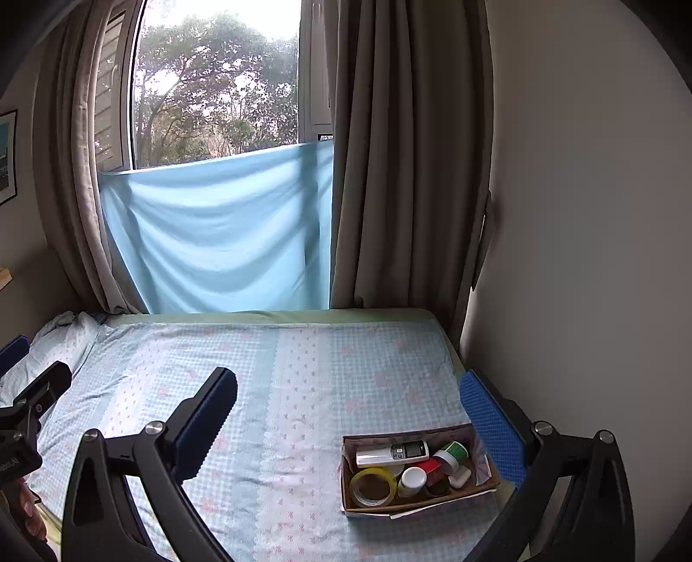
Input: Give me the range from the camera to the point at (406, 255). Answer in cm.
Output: 96.5 centimeters
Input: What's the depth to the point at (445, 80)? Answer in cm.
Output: 61.5 centimeters
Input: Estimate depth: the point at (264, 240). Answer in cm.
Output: 109.0 centimeters
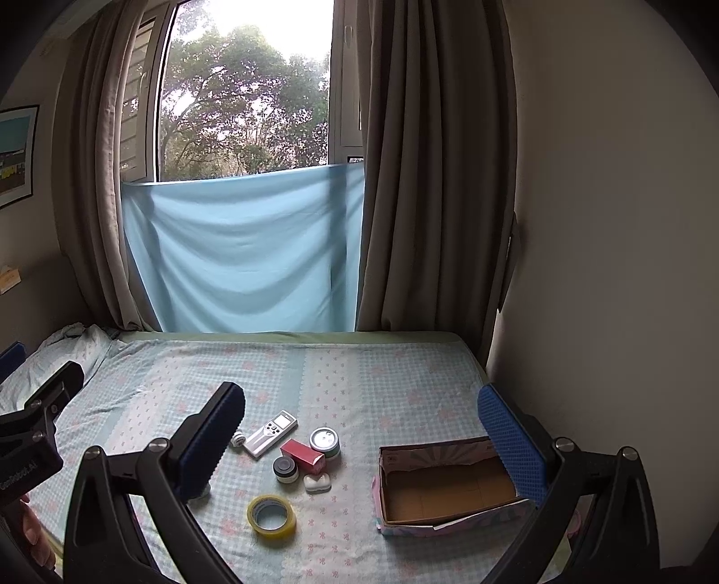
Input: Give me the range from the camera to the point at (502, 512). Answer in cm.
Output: 37.9 centimeters
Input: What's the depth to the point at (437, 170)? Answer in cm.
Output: 81.8 centimeters
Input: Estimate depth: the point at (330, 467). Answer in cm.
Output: 55.6 centimeters
